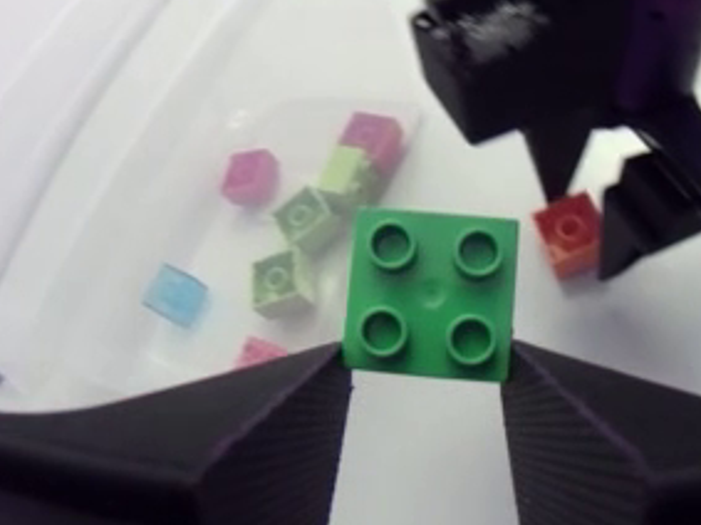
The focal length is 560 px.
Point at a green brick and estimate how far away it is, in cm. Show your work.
Position in the image: (432, 286)
Opposite edges: (351, 287), (514, 302)
Apparent span = √((514 − 351)² + (302 − 287)²) = 164 px
True span ≈ 3.1 cm
Distance from the camera = focal length × true span / apparent span = 560 × 3.1 / 164 = 10.6 cm
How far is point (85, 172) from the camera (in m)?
0.301
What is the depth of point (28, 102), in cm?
26.5
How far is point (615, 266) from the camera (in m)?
0.227
